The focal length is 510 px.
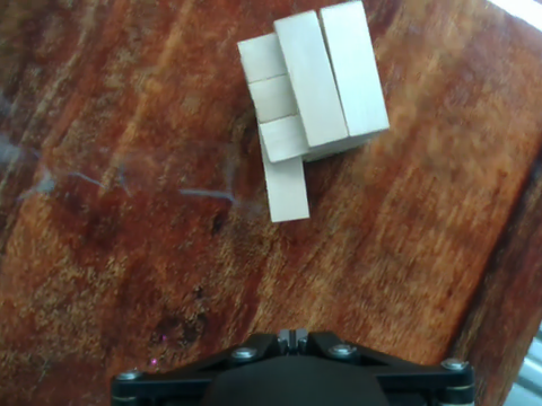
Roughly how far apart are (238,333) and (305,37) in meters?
0.231

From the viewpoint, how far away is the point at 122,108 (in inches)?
15.76

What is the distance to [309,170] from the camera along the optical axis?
1.319 ft

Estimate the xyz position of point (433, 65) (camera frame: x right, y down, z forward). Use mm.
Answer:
(129, -109, 399)

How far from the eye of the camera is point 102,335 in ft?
1.327

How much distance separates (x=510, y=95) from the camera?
0.399 m

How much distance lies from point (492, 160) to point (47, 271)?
1.176 feet

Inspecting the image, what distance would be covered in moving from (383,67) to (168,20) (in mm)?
170

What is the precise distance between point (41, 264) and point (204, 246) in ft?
0.407

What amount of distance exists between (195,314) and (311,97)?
200mm

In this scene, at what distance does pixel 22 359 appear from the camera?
15.92 inches

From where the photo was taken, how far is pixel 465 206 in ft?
1.318

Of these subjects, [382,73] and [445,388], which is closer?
[445,388]

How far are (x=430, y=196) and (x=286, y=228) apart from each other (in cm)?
11.8

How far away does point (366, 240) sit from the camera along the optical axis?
40.3cm

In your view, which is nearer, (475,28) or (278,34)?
(278,34)

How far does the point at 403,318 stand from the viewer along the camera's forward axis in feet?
1.326

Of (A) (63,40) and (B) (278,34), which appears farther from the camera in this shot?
(A) (63,40)

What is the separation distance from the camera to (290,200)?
0.329 metres

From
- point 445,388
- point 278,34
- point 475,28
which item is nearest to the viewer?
point 445,388

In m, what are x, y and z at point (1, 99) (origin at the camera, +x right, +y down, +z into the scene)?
(-0.203, -0.078, 0.400)

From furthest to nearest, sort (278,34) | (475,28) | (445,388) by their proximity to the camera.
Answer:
1. (475,28)
2. (278,34)
3. (445,388)

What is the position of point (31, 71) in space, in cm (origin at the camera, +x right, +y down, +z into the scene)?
(-18.1, -10.0, 40.0)
